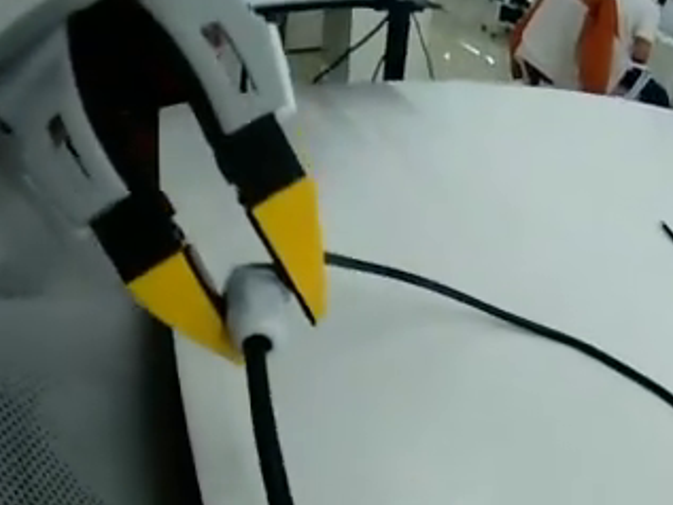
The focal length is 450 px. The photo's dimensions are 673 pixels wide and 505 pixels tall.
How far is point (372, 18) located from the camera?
76.62 inches

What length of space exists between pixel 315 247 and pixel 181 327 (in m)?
0.050

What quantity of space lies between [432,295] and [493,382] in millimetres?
77

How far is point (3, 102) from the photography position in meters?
0.095

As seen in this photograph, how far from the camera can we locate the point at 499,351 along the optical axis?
0.890ft

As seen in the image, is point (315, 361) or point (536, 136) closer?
point (315, 361)

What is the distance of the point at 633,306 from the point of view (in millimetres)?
313

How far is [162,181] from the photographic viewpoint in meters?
0.395

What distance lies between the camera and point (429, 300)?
301 millimetres

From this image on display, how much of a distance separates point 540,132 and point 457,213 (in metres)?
0.263

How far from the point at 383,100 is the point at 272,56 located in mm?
462

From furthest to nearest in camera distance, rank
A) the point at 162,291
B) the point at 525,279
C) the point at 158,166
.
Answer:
the point at 158,166, the point at 525,279, the point at 162,291

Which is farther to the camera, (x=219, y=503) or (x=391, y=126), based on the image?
(x=391, y=126)

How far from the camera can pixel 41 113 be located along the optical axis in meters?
0.103

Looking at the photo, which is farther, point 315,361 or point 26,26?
point 315,361

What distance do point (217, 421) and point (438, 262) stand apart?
0.641 ft

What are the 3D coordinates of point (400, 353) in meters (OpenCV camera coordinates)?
(0.039, 0.061, 0.267)

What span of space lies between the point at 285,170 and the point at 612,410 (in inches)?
10.03

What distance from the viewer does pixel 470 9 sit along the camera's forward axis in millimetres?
4684

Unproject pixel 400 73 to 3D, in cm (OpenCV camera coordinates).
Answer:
(10.0, -29.9, 69.5)

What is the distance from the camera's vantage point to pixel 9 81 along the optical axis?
0.307ft

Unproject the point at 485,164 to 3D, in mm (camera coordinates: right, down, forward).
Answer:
(155, -97, 451)

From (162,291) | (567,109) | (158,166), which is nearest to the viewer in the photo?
(162,291)
